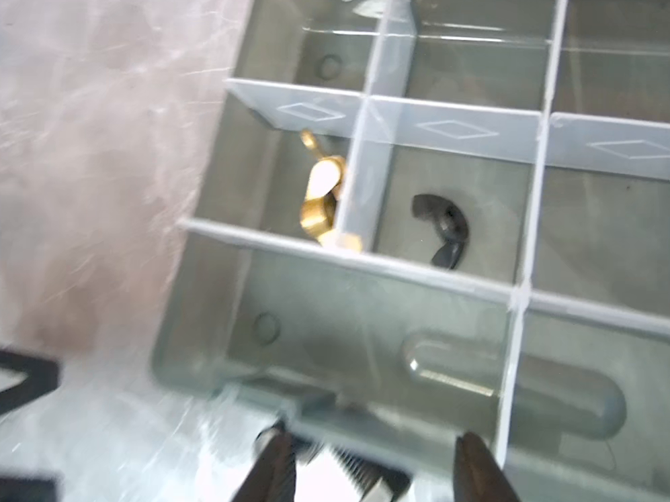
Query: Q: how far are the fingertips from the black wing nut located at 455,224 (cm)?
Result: 13.5 cm
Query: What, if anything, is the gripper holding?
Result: The gripper does not appear to be holding anything.
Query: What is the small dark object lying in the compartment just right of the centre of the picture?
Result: It is a black wing nut.
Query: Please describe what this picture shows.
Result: The picture shows a greyish, translucent compartmented tray on a mottled surface, with a black wing nut and a shiny gold-coloured metal piece in separate compartments and dark gripper fingertips at the bottom edge.
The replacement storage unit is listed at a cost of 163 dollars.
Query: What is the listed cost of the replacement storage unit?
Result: The listed cost is 163 dollars.
